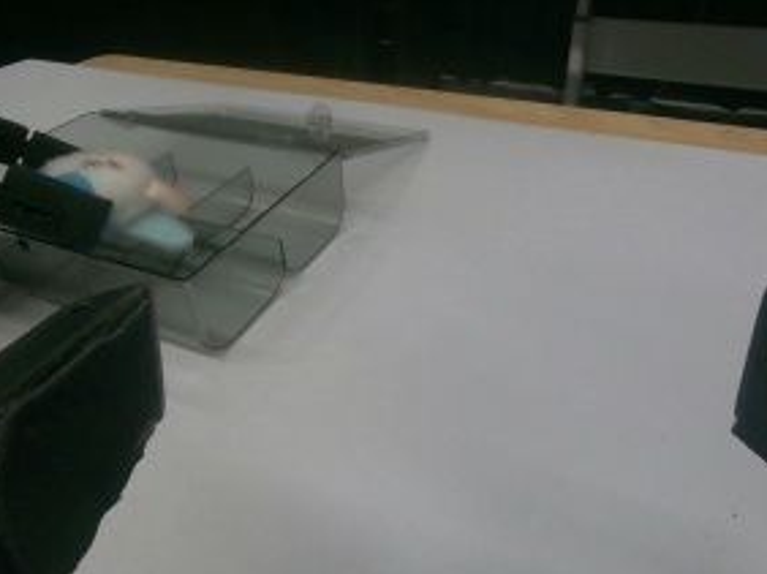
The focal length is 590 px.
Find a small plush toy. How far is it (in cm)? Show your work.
Position in the image: (107, 172)
Edge pixels: (69, 156), (189, 244)
Apparent size = √((189 − 69)² + (244 − 156)²) = 149 px
Physical size ≈ 6.7 cm
Distance from the camera = focal length × physical size ÷ apparent size = 590 × 6.7 ÷ 149 = 26.5 cm
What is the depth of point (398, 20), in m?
1.67
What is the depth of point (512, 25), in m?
1.84
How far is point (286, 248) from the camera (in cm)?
28.0
